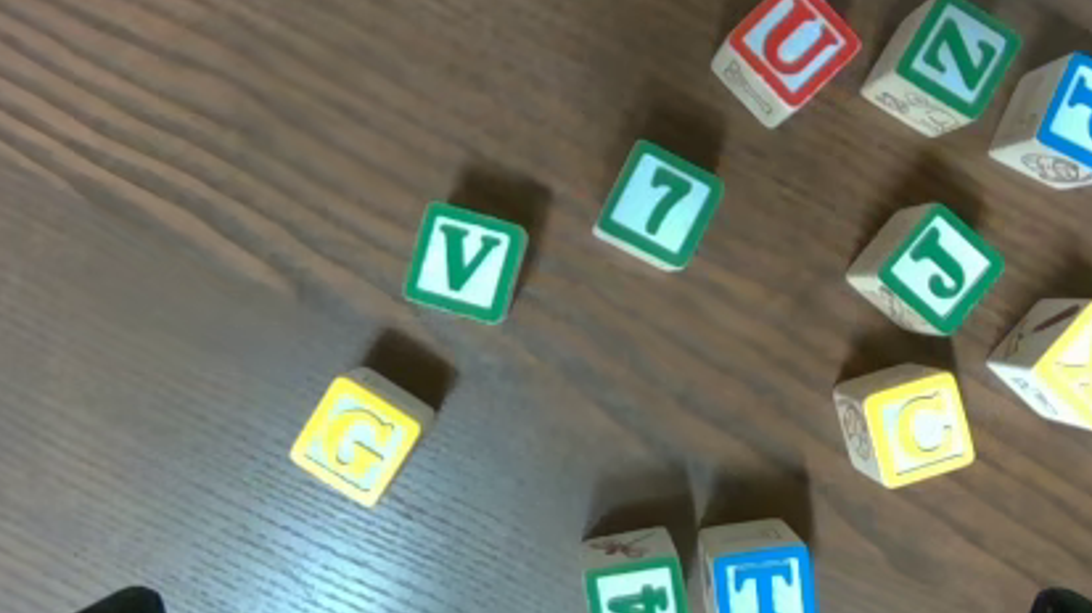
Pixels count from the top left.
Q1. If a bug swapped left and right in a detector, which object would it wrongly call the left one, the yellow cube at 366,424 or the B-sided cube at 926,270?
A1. The B-sided cube

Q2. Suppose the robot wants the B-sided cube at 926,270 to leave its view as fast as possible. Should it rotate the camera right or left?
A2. Left

